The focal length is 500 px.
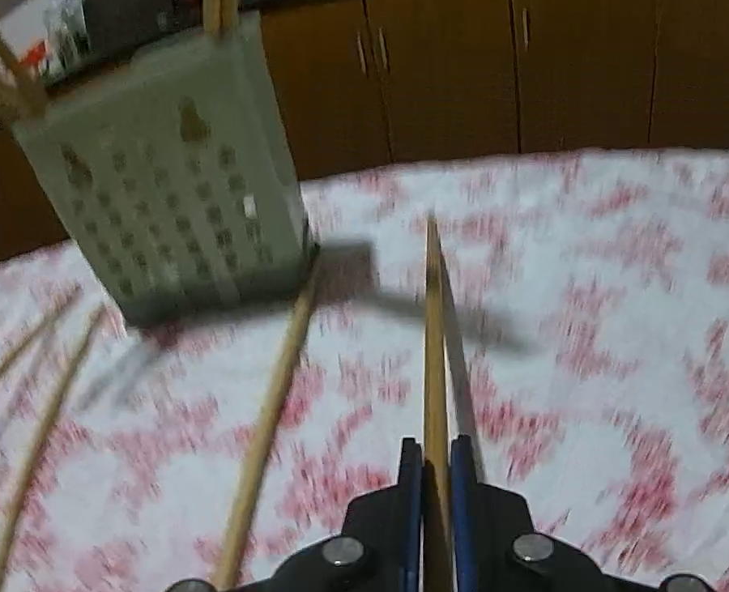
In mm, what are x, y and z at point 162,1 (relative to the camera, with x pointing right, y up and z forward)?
(-836, 1164, 1607)

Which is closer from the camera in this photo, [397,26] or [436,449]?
[436,449]

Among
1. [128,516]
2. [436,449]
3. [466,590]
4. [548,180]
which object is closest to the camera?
[466,590]

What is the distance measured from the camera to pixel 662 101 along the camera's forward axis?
4.039ft

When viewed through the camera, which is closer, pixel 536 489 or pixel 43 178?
pixel 536 489

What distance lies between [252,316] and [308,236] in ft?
0.19

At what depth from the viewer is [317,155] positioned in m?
1.47

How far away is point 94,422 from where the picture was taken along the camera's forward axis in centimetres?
23.8

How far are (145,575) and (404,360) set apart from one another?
15.0 centimetres

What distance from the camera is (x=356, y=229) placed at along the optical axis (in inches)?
12.79

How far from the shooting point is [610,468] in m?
0.16

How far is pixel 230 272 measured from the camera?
0.27 m

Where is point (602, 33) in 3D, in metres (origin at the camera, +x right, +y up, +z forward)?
(0.631, 0.753, 1.139)

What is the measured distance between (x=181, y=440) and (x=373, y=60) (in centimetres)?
128.4

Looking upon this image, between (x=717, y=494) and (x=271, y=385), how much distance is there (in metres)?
0.20

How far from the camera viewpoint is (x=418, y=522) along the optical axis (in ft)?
0.27

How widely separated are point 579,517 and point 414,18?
1329 millimetres

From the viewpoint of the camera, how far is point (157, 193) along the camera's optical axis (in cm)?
23.6

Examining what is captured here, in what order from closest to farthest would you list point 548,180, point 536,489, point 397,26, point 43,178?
point 536,489 < point 43,178 < point 548,180 < point 397,26

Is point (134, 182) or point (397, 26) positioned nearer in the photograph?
point (134, 182)

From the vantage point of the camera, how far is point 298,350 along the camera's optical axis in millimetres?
247

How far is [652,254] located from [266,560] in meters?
0.25

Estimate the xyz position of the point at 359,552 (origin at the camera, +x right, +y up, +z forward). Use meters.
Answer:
(-0.002, -0.040, 0.072)
